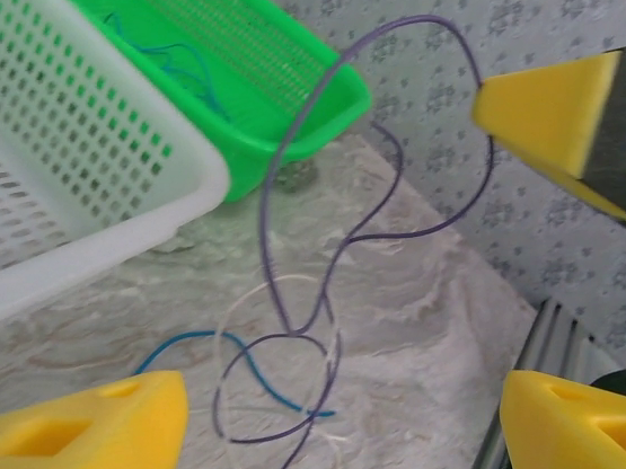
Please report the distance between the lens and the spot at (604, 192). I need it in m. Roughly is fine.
0.12 metres, roughly.
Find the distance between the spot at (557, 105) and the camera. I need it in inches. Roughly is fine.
5 inches.
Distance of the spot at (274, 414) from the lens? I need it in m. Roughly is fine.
I'd estimate 0.29 metres.
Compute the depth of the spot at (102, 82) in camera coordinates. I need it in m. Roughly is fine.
0.28 metres, roughly.
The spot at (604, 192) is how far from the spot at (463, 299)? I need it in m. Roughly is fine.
I'd say 0.39 metres.
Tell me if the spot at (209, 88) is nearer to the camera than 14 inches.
no
